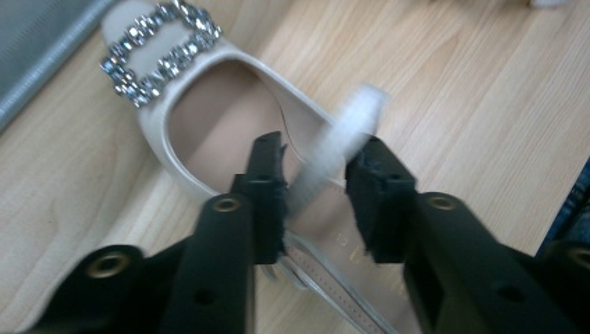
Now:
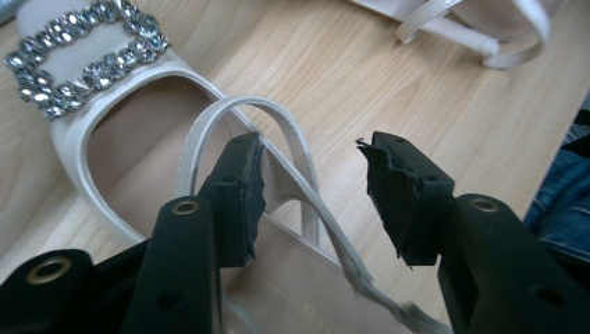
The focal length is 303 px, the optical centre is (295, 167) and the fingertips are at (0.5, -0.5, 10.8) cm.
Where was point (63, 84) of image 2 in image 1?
[144, 77]
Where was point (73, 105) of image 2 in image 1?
[154, 92]
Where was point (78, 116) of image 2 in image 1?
[158, 101]
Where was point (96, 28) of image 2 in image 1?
[162, 28]
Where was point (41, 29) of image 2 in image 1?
[121, 35]
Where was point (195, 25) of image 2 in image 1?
[238, 11]
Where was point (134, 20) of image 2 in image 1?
[190, 15]
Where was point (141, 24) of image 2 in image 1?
[196, 18]
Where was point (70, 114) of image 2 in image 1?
[152, 101]
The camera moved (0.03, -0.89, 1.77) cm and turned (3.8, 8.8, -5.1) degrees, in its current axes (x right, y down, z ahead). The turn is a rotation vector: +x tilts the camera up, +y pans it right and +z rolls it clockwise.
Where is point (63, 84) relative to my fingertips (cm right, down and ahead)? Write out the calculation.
Same point in image 1: (144, 77)
Lens distortion: small
With the camera's turn undone = (144, 77) rotated by (-3.8, -8.8, 5.1) degrees = (93, 75)
Parallax in x = 93 - 63 = 30 px
Pixels from centre = 93 - 295 = -202 px
Depth = (focal length · move right - pixels from centre · move ahead) / parallax = (303 · 0.03 - (-202) · 1.77) / 30 = (9.09 - (-357.54)) / 30 = 366.63 / 30 = 12.2 cm
Right of the camera = (x - centre x) · depth / focal length = (63 - 295) · 12.2 / 303 = -9.3 cm
Down from the camera = (y - centre y) · depth / focal length = (84 - 167) · 12.2 / 303 = -3.3 cm
From the fingertips = (right, down, depth) - fingertips = (-9.3, -3.3, 12.2) - (0.5, -0.5, 10.8) = (-9.8, -2.8, 1.4) cm
Between the fingers? no
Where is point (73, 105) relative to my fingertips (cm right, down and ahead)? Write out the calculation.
Same point in image 1: (154, 92)
Lens distortion: small
With the camera's turn undone = (154, 92) rotated by (-3.8, -8.8, 5.1) degrees = (103, 92)
Parallax in x = 103 - 73 = 30 px
Pixels from centre = 103 - 295 = -192 px
Depth = (focal length · move right - pixels from centre · move ahead) / parallax = (303 · 0.03 - (-192) · 1.77) / 30 = (9.09 - (-339.84)) / 30 = 348.93 / 30 = 11.6 cm
Right of the camera = (x - centre x) · depth / focal length = (73 - 295) · 11.6 / 303 = -8.5 cm
Down from the camera = (y - centre y) · depth / focal length = (105 - 167) · 11.6 / 303 = -2.4 cm
From the fingertips = (right, down, depth) - fingertips = (-8.5, -2.4, 11.6) - (0.5, -0.5, 10.8) = (-9.0, -1.9, 0.8) cm
Between the fingers? no
